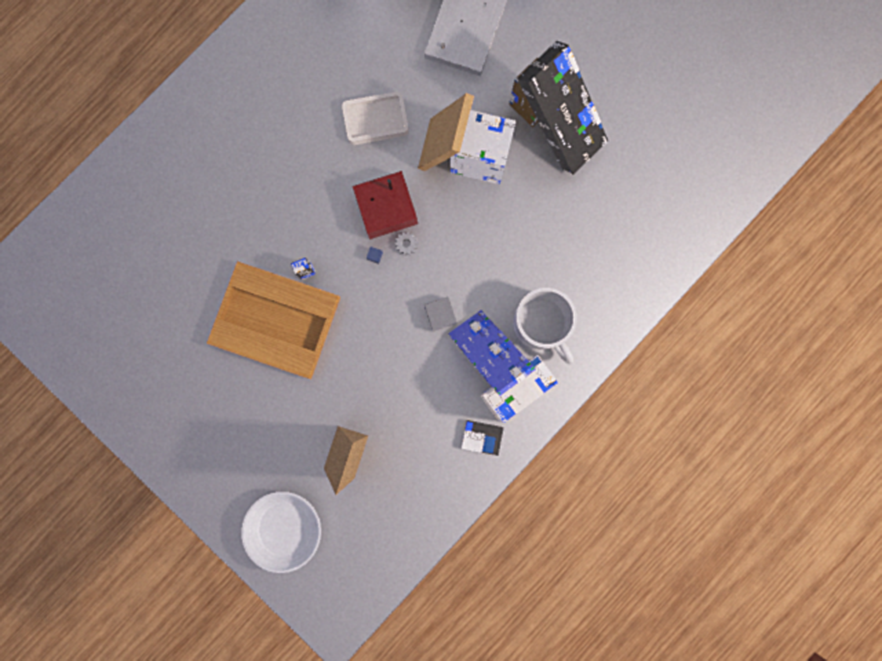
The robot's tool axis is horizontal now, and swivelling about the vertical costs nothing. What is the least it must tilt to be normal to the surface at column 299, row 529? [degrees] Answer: 90°.
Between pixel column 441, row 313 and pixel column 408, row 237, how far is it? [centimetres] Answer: 12.7 cm.
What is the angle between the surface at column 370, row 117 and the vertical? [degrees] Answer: 90°.
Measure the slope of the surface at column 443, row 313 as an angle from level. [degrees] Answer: 0°.
